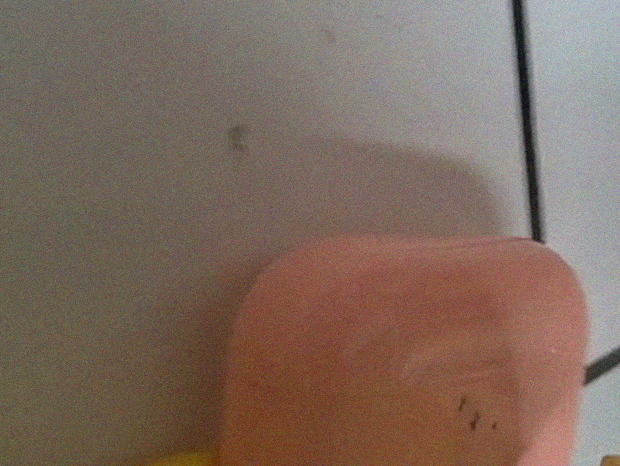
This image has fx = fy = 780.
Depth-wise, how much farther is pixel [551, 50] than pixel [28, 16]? 1.9 inches.
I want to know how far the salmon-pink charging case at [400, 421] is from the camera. 3.5 inches.
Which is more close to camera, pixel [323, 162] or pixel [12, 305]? Pixel [12, 305].
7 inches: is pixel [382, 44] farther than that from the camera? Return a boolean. False
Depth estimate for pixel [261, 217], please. 4.0 inches.
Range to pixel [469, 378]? 3.7 inches.
